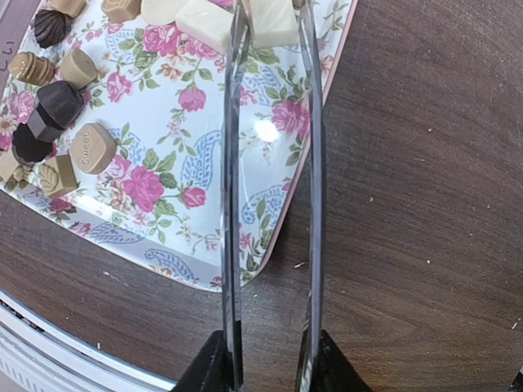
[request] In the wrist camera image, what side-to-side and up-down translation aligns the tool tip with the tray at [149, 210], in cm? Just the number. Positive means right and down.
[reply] -6.8, -1.8
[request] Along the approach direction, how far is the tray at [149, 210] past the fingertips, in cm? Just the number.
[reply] 7.1
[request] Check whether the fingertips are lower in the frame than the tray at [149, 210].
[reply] yes
